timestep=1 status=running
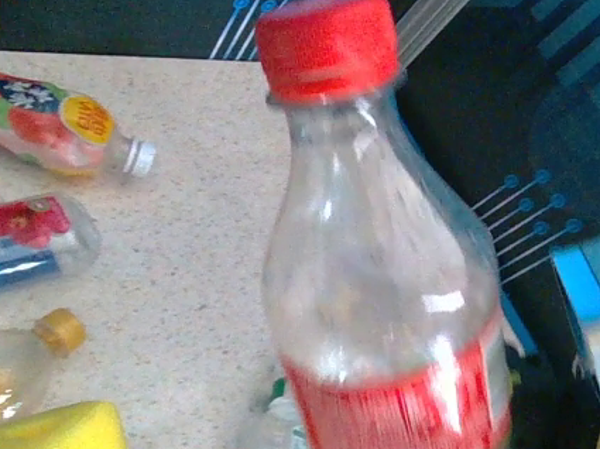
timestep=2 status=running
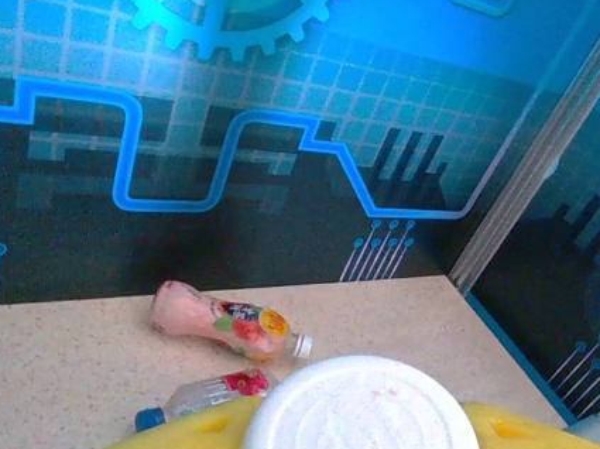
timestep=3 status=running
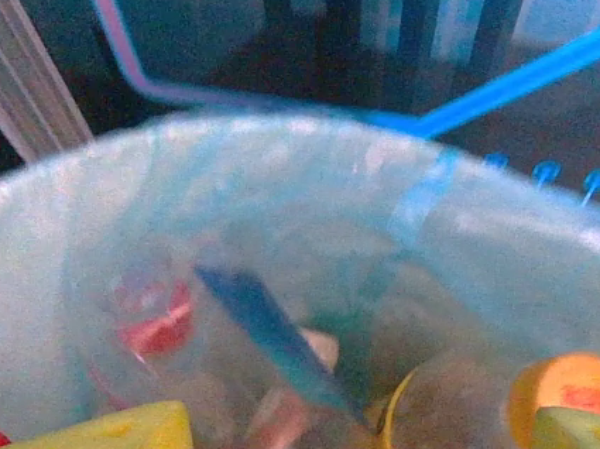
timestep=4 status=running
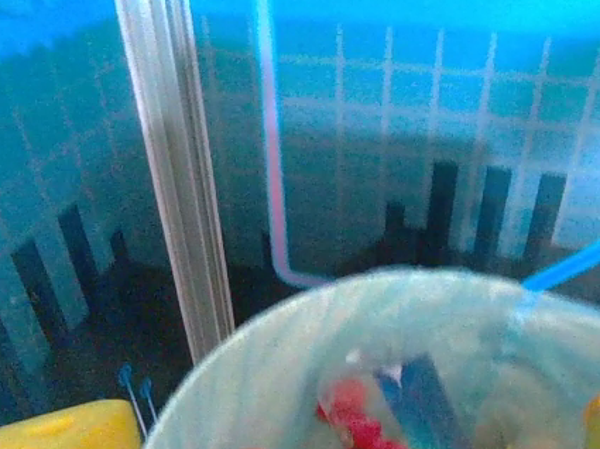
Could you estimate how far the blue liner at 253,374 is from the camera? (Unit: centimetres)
29.5
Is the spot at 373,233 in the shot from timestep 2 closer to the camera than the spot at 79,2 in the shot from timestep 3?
no
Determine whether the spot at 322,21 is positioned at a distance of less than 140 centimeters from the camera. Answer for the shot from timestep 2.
yes
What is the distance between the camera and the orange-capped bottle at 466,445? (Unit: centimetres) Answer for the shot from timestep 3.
17.8
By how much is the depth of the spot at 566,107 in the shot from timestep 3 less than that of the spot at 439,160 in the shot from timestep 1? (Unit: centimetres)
46.6
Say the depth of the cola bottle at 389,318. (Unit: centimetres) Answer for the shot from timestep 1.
14.1
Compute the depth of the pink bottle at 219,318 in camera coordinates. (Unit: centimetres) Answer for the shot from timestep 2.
70.2
